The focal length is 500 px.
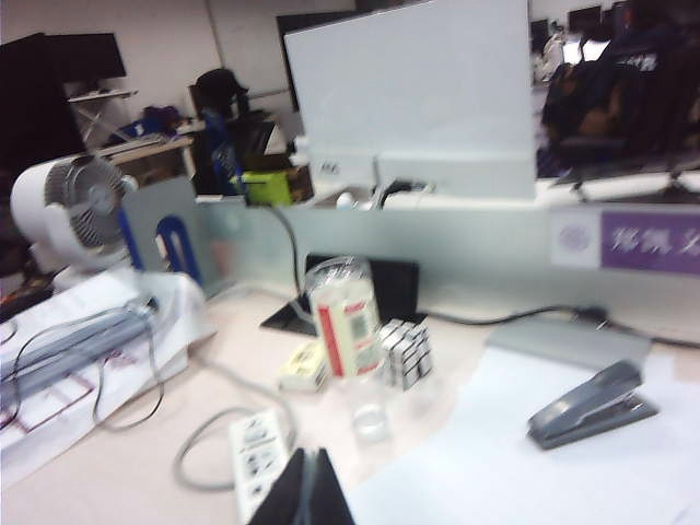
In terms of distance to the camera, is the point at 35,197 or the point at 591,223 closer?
the point at 591,223

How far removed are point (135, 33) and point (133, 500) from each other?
4.51 meters

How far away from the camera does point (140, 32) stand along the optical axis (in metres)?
4.18

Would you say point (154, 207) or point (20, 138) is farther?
point (20, 138)

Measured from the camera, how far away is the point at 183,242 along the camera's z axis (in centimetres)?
99.6

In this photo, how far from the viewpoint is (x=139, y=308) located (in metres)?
0.80

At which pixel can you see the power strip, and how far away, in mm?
[257,461], 489 mm

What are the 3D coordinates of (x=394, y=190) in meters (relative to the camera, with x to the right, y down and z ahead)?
(0.071, -0.131, 0.926)

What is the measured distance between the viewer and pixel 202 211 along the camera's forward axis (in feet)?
3.33

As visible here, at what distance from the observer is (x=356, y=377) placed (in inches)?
19.53

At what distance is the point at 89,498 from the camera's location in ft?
1.77

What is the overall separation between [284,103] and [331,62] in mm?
4574

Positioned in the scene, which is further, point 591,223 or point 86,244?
point 86,244

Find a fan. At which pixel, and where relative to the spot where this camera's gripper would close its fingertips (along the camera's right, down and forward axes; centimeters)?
[71, 209], offset (-55.6, -13.9, 89.7)

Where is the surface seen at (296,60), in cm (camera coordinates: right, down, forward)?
(-12.2, -41.3, 102.9)

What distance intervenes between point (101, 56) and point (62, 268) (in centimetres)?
337.2

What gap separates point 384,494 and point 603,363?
12.11 inches

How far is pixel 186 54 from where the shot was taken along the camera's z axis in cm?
449.8

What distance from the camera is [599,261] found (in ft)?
2.10
